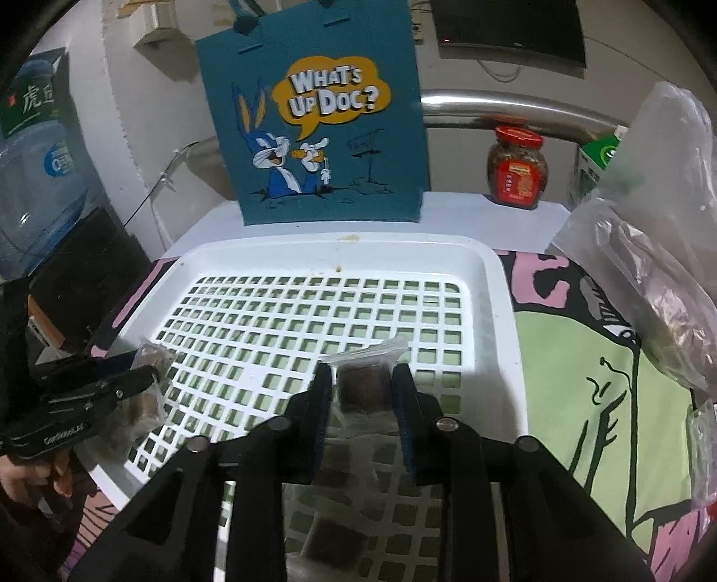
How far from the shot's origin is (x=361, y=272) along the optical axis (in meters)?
0.226

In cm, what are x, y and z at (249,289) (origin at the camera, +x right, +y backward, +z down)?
(-10.0, -23.5, -1.0)

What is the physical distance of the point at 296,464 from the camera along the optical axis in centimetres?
6.4

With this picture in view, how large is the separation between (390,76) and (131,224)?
52.5 cm

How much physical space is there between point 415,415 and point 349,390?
0.143 feet

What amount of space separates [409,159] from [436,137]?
0.511 ft

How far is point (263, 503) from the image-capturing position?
1.79 inches

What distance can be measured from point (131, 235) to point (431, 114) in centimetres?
58.7

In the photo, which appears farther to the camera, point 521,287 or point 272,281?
point 272,281

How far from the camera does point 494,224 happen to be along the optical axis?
28.0 cm

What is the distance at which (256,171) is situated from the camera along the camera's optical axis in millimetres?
322

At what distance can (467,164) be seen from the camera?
373 mm

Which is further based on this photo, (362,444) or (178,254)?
(178,254)

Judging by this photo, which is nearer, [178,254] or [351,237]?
[351,237]

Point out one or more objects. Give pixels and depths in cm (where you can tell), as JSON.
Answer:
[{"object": "white slotted tray", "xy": [489, 278], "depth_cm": 16.8}, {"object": "water bottle", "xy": [36, 170]}, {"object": "red-lidded jar", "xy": [518, 168], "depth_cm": 26.2}, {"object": "crumpled clear plastic bag", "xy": [650, 278]}]

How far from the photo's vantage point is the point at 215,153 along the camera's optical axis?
39.0 centimetres

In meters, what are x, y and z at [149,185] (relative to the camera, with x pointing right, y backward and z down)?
(-0.359, -0.335, -0.195)

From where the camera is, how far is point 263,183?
333 millimetres
